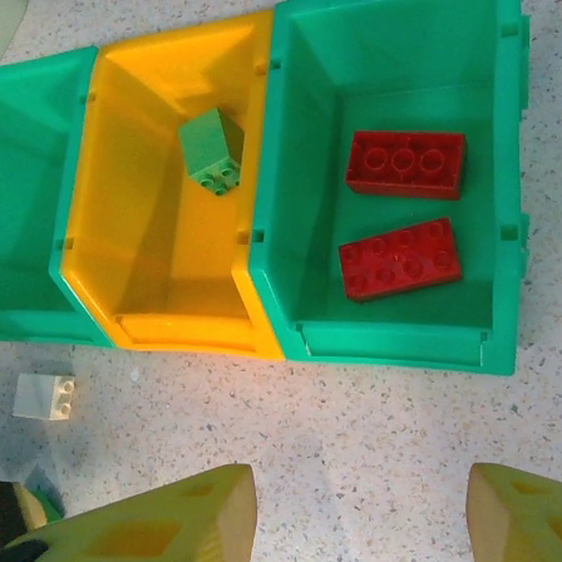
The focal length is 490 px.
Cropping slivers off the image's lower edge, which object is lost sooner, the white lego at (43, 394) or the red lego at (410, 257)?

the white lego

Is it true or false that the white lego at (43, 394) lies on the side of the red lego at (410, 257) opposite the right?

true

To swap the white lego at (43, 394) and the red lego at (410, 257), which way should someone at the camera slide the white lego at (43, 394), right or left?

right

